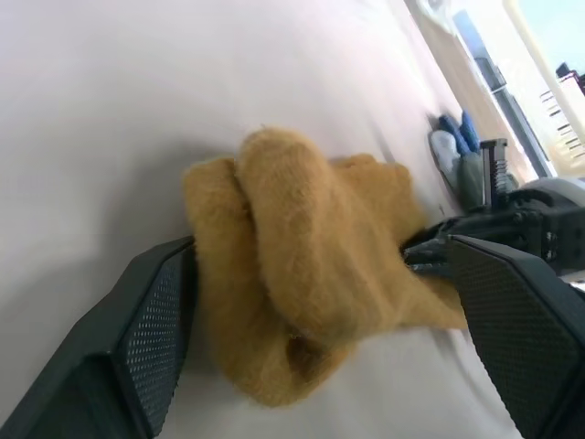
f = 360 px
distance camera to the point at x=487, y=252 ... 8.4 centimeters
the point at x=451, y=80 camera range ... 52.9 centimeters
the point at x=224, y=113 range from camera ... 14.1 centimeters
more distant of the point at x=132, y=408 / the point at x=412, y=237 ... The point at x=412, y=237
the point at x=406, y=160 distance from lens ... 25.9 centimeters
